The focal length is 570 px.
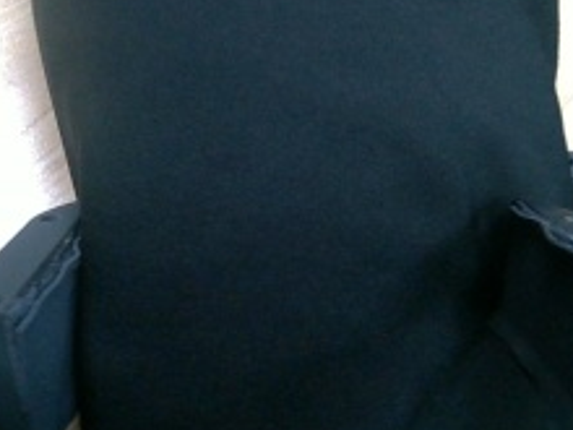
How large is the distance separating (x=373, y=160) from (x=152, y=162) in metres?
0.04

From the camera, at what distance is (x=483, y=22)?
132 mm

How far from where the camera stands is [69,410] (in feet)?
0.27

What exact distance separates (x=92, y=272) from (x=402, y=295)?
0.05 meters

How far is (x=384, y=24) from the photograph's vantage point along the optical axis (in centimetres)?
11.4

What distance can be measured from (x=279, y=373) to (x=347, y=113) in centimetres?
4.6

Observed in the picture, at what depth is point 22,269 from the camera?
7.2 centimetres

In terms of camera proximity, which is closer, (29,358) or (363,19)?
(29,358)

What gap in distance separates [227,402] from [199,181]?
0.116 feet

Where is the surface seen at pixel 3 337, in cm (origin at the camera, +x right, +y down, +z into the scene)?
(-3.3, 1.4, 6.4)

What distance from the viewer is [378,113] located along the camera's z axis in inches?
4.05

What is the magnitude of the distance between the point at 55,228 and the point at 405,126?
0.204 ft

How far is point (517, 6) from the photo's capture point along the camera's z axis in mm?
147

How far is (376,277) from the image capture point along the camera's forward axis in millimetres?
96

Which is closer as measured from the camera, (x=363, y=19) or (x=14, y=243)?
(x=14, y=243)

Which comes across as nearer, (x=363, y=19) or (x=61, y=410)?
(x=61, y=410)

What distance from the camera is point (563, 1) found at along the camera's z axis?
0.653 feet

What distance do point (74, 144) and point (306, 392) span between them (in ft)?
0.19

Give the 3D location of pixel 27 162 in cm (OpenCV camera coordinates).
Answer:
(-5.1, -1.0, 10.7)

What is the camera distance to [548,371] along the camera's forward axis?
0.293 ft

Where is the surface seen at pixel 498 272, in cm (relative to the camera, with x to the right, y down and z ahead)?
(3.9, 1.1, 10.6)
